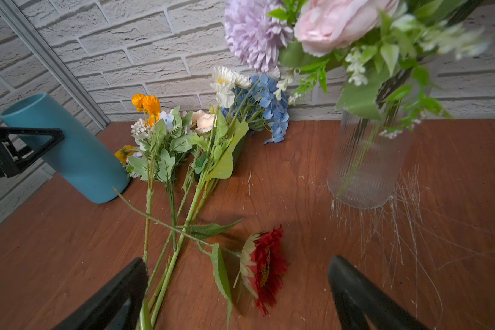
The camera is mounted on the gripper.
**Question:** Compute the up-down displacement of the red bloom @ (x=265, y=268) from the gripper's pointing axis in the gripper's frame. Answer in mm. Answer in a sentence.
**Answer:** For the arm to point straight at the red bloom @ (x=265, y=268), its up/down shift in the gripper's own frame is 113mm down.

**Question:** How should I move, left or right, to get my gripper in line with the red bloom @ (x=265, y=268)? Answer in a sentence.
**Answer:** To grasp the red bloom @ (x=265, y=268), the jaws have to slide right.

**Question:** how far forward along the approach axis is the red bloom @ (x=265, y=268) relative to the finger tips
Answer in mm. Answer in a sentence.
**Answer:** The forward offset of the red bloom @ (x=265, y=268) from the gripper's fingertips along the gripper's pointing direction is 80mm.

